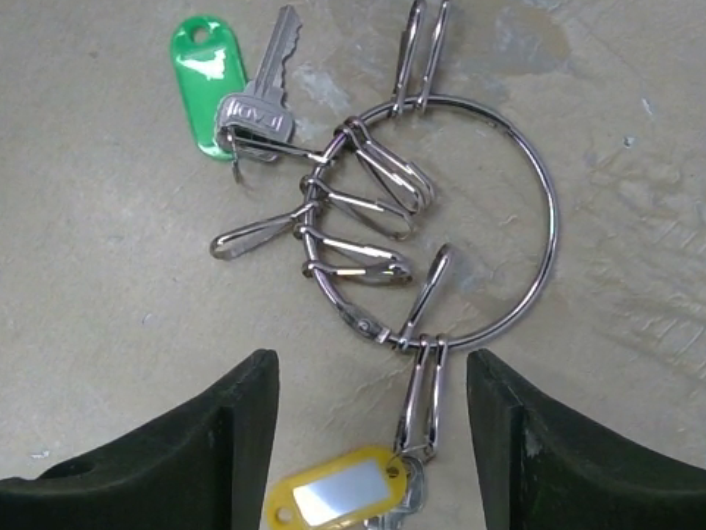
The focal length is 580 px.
camera depth of the surface at (x=661, y=41) (centimeters): 19.1
lens-to-surface at (x=643, y=388) distance (centimeters): 18.5
3D distance between the surface at (x=661, y=41) and the surface at (x=702, y=419) (centimeters): 12.7
distance camera to the surface at (x=702, y=419) (centimeters): 18.3
measured depth of the surface at (x=333, y=529) (centimeters): 18.5
depth reading for the surface at (x=0, y=50) (centimeters): 20.3
